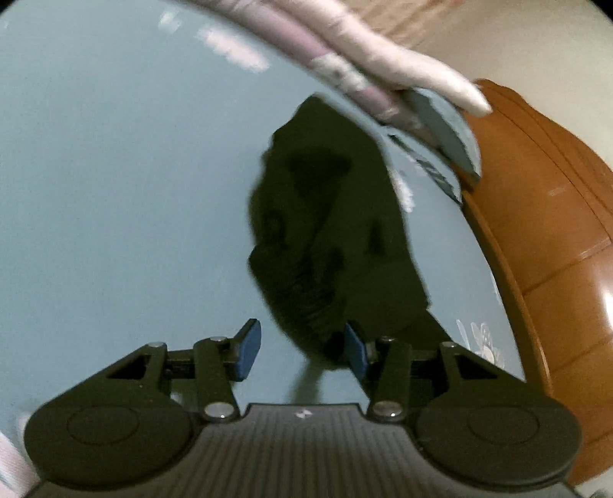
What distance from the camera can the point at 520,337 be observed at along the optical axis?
0.597 m

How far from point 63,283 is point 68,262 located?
1.2cm

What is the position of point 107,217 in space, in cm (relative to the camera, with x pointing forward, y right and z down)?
(13.9, -11.7, -2.5)

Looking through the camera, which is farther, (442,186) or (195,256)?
(442,186)

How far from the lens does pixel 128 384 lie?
0.208ft

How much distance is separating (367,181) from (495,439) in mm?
162

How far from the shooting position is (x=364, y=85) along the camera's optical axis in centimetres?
67.6

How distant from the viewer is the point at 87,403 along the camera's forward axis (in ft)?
0.167

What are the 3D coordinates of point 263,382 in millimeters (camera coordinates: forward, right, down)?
(155, -24, 72)

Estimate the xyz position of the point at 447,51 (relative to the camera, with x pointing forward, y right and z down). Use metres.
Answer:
(1.579, 1.107, -1.619)

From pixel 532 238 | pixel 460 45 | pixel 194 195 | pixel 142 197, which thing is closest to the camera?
pixel 142 197

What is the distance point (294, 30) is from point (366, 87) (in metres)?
0.256

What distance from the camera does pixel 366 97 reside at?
2.294 ft

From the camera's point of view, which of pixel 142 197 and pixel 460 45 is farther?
pixel 460 45

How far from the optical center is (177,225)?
0.171m

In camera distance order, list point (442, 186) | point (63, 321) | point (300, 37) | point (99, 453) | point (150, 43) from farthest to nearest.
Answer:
point (442, 186), point (300, 37), point (150, 43), point (63, 321), point (99, 453)

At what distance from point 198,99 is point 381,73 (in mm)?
610

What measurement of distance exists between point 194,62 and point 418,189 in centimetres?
52.4

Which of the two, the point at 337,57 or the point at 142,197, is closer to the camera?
the point at 142,197

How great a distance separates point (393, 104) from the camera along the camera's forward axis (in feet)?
2.389

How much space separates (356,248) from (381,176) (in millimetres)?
61

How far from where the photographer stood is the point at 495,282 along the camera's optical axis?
72.3 cm

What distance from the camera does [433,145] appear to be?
0.829 meters
